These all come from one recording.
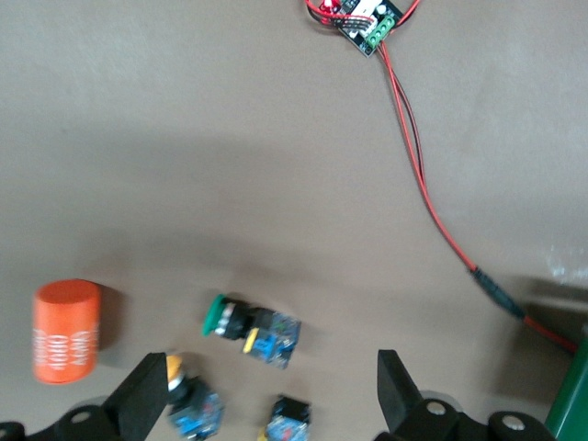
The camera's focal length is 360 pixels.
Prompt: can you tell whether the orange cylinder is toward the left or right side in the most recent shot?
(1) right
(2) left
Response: (2) left

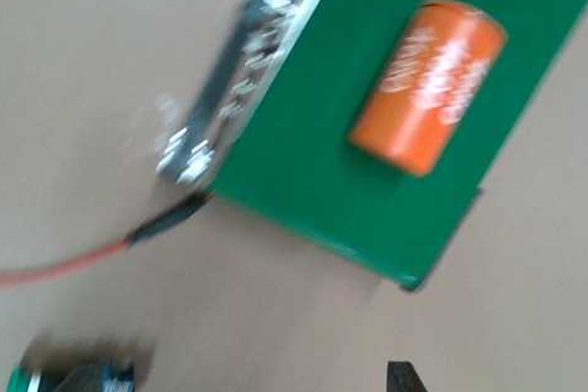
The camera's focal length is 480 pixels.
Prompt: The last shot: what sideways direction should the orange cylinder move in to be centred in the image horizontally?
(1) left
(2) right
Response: (1) left

